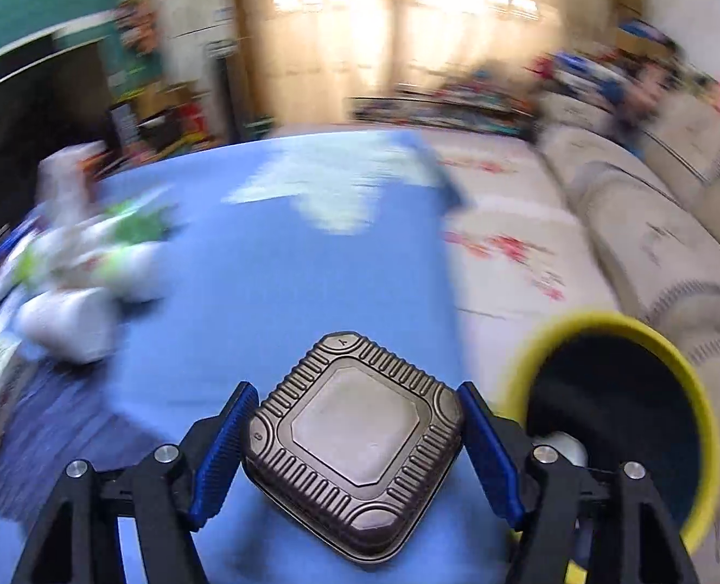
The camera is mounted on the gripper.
point (439, 441) depth estimate: 9.4cm
front-most of point (548, 79), point (439, 111): Point (548, 79)
depth at point (539, 232): 115.0cm
point (459, 132) range from camera: 200.0cm
camera proximity point (477, 293) vs point (441, 445): Point (441, 445)
